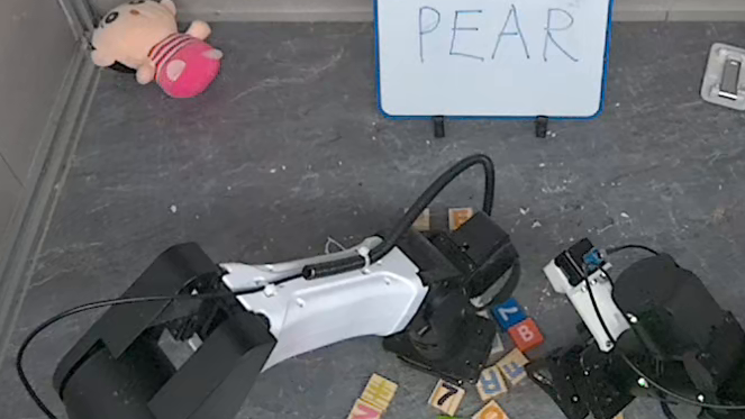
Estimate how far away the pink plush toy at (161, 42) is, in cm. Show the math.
Edge pixels: (97, 15), (225, 70)
Physical span: about 19.0 cm
Apparent span = sqrt((225 - 97)^2 + (70 - 15)^2) = 139 px
Focal length: about 820 px
Depth = focal length * physical span / apparent span = 820 * 19.0 / 139 = 112.1 cm
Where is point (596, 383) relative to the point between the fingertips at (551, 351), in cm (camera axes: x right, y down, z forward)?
2.5, -0.4, -10.3
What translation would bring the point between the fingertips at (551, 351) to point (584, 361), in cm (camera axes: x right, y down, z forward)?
1.5, -2.5, -10.6
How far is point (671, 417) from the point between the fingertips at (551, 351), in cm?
13.7
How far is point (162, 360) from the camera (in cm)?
51.0
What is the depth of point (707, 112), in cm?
113.1
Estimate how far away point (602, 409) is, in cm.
71.2
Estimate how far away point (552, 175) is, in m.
1.062
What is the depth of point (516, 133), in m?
1.102
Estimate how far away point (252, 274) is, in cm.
53.3
